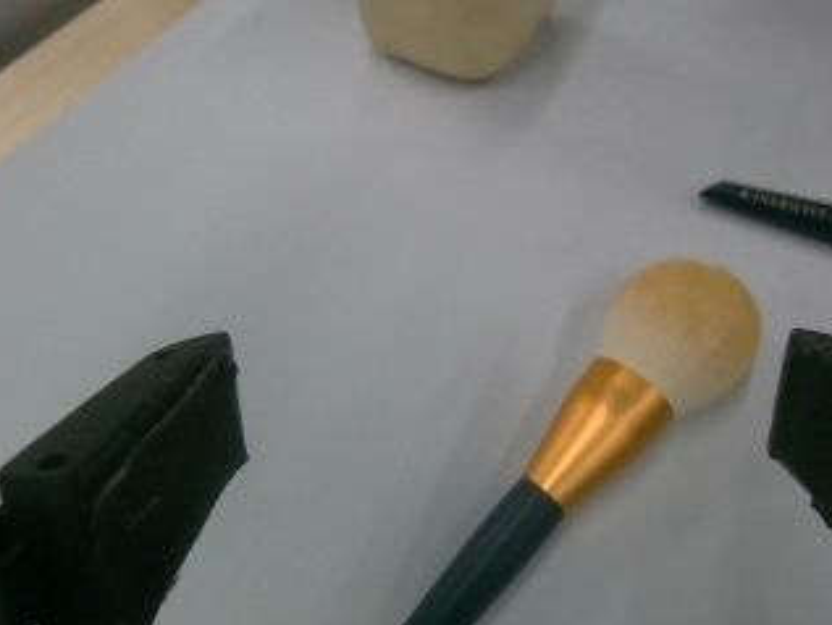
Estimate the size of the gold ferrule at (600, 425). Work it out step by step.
True size ≈ 4.4 cm
Endpoints: (544, 487), (643, 379)
Apparent size = √((643 − 544)² + (487 − 379)²) = 147 px
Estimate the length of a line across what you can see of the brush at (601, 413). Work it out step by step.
True size ≈ 12.7 cm
Endpoints: (444, 571), (735, 279)
Apparent size = √((735 − 444)² + (571 − 279)²) = 412 px
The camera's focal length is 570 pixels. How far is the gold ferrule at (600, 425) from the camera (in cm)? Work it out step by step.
Depth = focal length × true size / apparent size = 570 × 4.4 / 147 = 17.1 cm
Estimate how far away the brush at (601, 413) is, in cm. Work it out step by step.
Depth = focal length × true size / apparent size = 570 × 12.7 / 412 = 17.6 cm
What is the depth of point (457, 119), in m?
0.27
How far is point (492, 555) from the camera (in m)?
0.16
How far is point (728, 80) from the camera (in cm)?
27.1
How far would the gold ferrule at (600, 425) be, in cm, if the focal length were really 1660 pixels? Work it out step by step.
Depth = focal length × true size / apparent size = 1660 × 4.4 / 147 = 49.7 cm
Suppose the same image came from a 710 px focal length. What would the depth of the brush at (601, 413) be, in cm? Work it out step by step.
Depth = focal length × true size / apparent size = 710 × 12.7 / 412 = 21.9 cm
